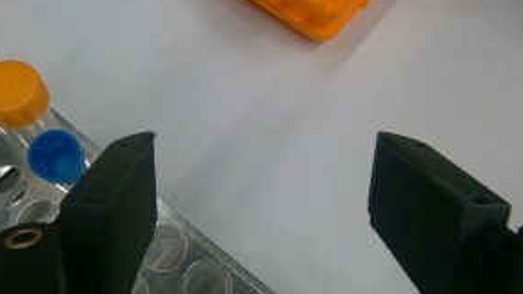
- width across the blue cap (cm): 1.7
